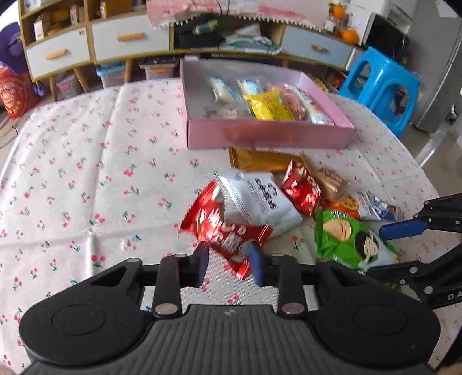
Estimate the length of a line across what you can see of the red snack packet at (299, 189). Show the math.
Actual size: about 3.3 cm
Edge pixels: (289, 198), (313, 178)
Size in the image = sqrt((313 - 289)^2 + (198 - 178)^2) = 31 px
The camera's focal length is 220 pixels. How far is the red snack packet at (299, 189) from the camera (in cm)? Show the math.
Depth = focal length * actual size / size in the image = 220 * 3.3 / 31 = 23.4 cm
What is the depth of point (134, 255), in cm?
17.0
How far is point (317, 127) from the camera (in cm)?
25.7
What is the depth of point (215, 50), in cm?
83.0
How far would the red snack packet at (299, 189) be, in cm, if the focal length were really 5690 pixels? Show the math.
Depth = focal length * actual size / size in the image = 5690 * 3.3 / 31 = 605.7 cm
